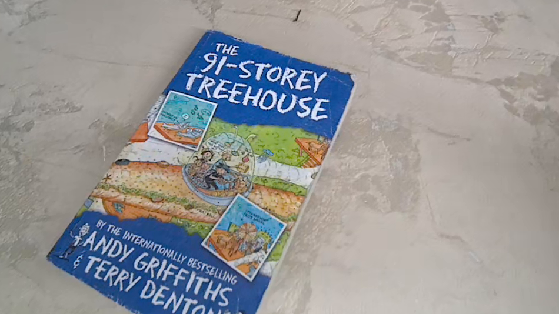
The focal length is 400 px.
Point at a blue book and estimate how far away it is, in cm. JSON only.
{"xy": [177, 233], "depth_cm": 24.4}
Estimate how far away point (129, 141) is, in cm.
30.3
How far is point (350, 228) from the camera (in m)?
0.281
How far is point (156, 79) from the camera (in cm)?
33.0
